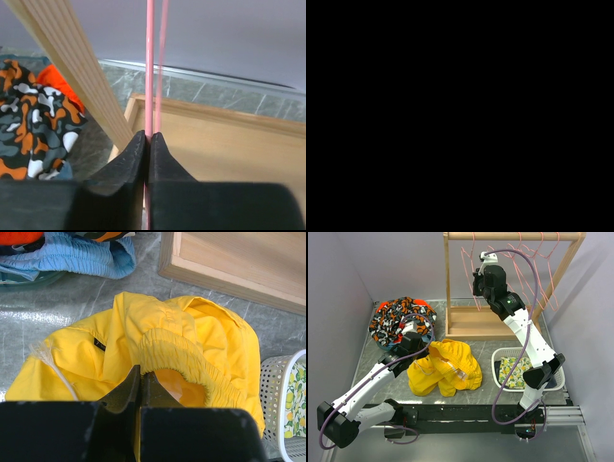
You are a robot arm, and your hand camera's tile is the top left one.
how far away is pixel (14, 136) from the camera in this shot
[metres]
It's roughly 0.452m from the lens.

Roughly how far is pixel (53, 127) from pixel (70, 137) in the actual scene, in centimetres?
3.8cm

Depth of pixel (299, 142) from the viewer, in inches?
It's about 20.9in away.

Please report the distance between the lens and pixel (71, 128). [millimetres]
Looks like 462mm.

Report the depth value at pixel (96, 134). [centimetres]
Estimated at 59.7cm.

